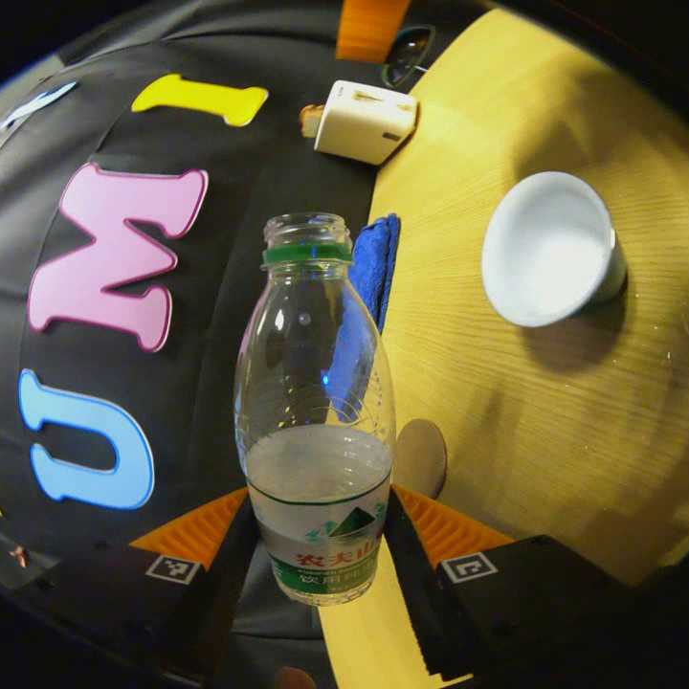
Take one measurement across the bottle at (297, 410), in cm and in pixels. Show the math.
Actual size ≈ 5.4 cm
Opposite edges: (235, 414), (392, 404)
Apparent size = √((392 - 235)² + (414 - 404)²) = 157 px
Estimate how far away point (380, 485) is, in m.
0.101
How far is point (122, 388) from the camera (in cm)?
44.6
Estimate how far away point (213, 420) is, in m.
0.520
